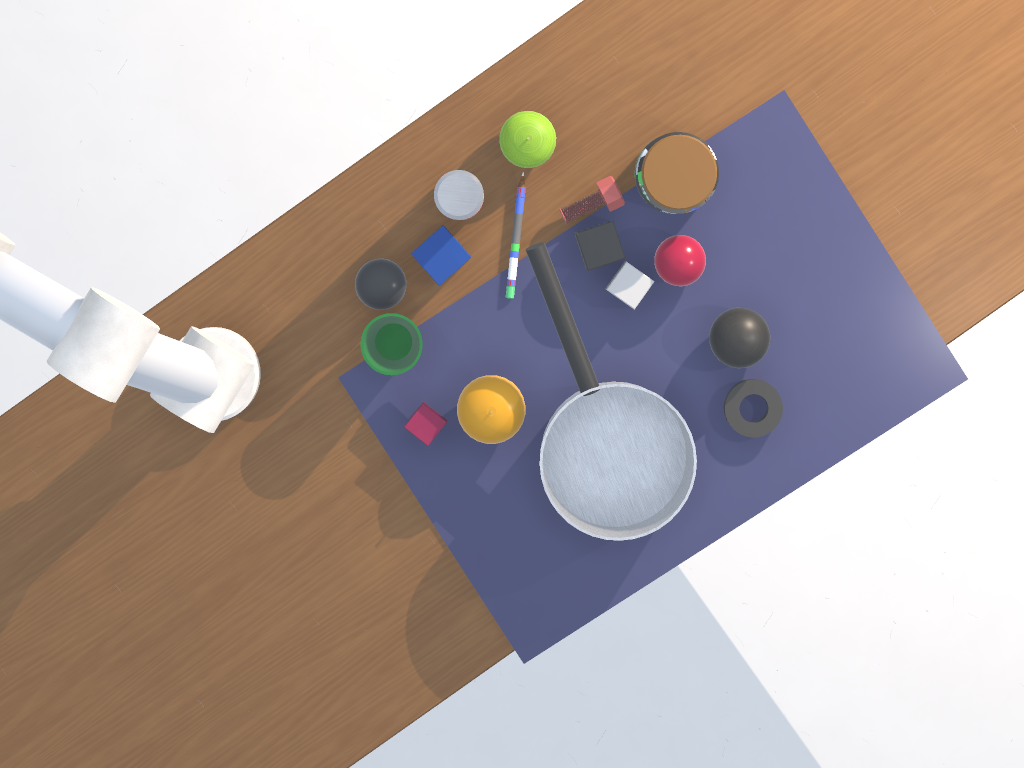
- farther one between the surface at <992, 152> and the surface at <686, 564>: the surface at <686, 564>
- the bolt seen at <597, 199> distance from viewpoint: 3.26 m
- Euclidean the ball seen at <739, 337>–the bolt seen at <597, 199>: 0.22 m
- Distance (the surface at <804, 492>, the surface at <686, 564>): 0.18 m
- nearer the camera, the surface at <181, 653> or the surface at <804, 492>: the surface at <181, 653>
